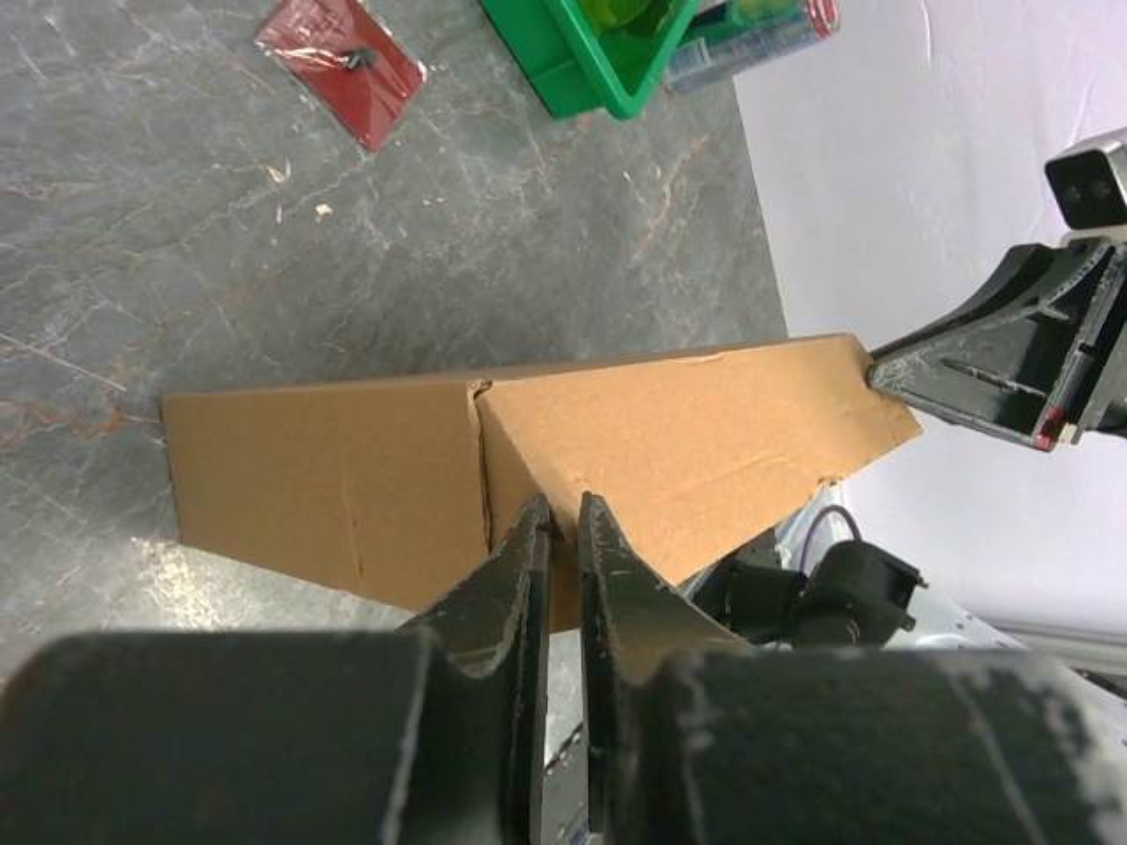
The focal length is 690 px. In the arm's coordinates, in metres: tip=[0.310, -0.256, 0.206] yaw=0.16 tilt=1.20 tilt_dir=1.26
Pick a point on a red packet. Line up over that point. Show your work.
Red packet: pixel (330, 43)
Where the gripper would land: (563, 514)
Gap right in the image ≈ 0.044 m, after correcting for the viewing angle (in raw pixels, the point is left of the landing spot)
Gap up in the image ≈ 0.223 m
Image right, in the arm's axes = (cos(yaw), sin(yaw)) = (cos(0.16), sin(0.16)) = (0.987, 0.159)
Image up, in the arm's axes = (-sin(yaw), cos(yaw)) = (-0.159, 0.987)
Move = gap right * image right + gap up * image up = 0.044 * (0.987, 0.159) + 0.223 * (-0.159, 0.987) = (0.008, 0.227) m
Target = tip + move = (0.310, -0.256) + (0.008, 0.227) = (0.318, -0.029) m
Length of the move = sqrt(0.008^2 + 0.227^2) = 0.227 m
Lined up already (within 0.02 m)? 0.227 >= 0.02, so no
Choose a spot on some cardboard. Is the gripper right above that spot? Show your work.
Cardboard: pixel (377, 488)
Where the gripper would land: (563, 514)
Gap right in the image ≈ -0.009 m
Gap up in the image ≈ 0.007 m
Image right, in the arm's axes = (cos(yaw), sin(yaw)) = (cos(0.16), sin(0.16)) = (0.987, 0.159)
Image up, in the arm's axes = (-sin(yaw), cos(yaw)) = (-0.159, 0.987)
Move = gap right * image right + gap up * image up = -0.009 * (0.987, 0.159) + 0.007 * (-0.159, 0.987) = (-0.010, 0.005) m
Target = tip + move = (0.310, -0.256) + (-0.010, 0.005) = (0.300, -0.251) m
Length of the move = sqrt((-0.010)^2 + 0.005^2) = 0.011 m
Lined up (within 0.02 m)? 0.011 < 0.02, so yes
